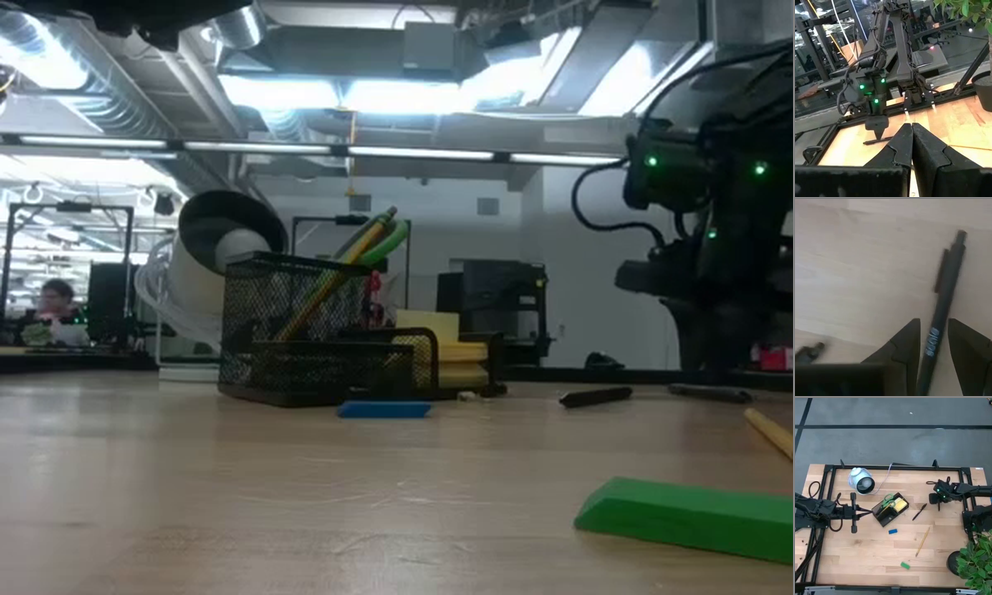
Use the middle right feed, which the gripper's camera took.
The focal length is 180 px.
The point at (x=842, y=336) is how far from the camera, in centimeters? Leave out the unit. 14.5
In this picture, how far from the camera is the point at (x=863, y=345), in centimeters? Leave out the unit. 14.0
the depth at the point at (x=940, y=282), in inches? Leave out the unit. 4.8
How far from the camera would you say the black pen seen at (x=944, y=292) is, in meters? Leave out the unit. 0.117
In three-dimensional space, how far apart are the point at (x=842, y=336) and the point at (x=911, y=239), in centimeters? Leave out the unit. 9.1
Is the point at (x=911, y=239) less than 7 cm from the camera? No.
